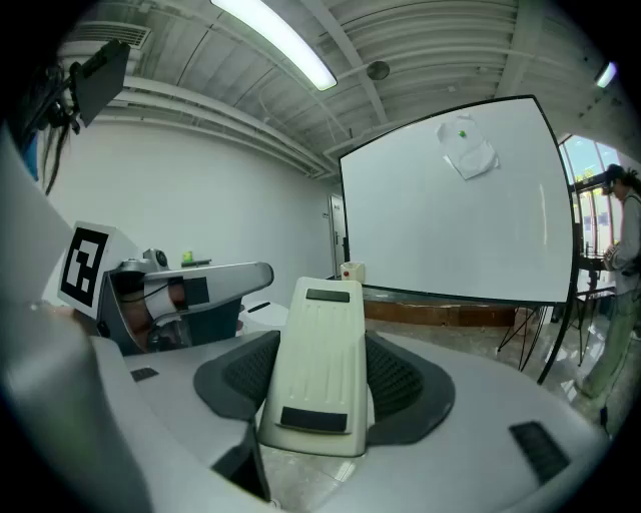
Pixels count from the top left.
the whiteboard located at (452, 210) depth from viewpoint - 2 feet
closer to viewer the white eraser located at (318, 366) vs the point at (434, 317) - the white eraser located at (318, 366)
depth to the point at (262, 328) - 4 feet
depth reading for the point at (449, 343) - 4 feet
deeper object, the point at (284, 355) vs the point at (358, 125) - the point at (358, 125)
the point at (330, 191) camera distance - 12 feet
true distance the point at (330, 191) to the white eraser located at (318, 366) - 13 feet
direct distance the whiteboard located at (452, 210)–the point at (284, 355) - 3 feet
